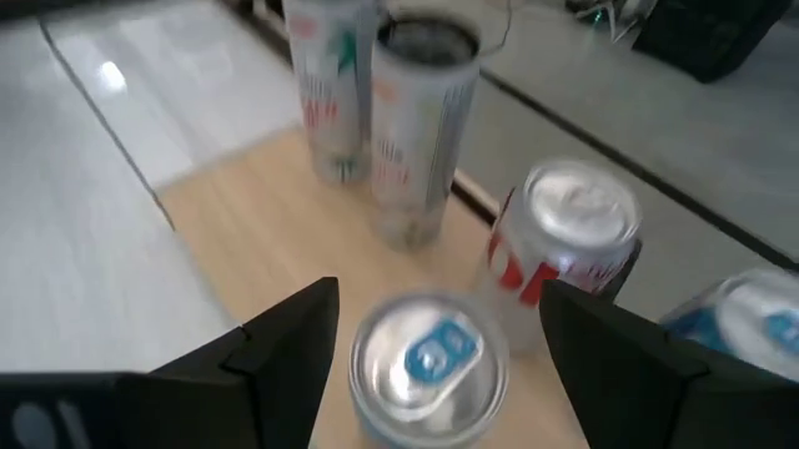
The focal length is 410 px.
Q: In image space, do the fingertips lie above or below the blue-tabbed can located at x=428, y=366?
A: above
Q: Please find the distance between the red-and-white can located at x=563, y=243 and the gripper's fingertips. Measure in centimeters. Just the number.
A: 9.9
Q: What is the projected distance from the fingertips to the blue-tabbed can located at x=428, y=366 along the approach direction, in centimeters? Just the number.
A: 1.3
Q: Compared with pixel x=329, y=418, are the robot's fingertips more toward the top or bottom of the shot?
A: top
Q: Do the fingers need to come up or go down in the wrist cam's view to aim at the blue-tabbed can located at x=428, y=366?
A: down
